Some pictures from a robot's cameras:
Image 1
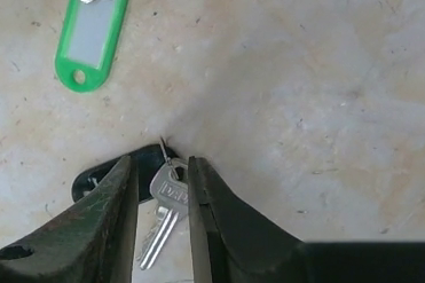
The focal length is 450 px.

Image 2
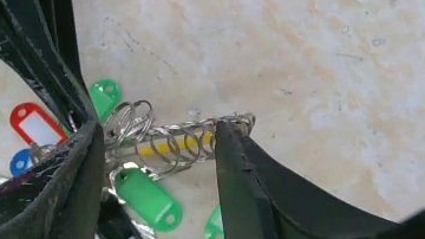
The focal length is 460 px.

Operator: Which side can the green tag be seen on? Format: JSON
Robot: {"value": "left"}
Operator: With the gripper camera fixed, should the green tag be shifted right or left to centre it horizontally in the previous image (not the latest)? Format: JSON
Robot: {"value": "right"}
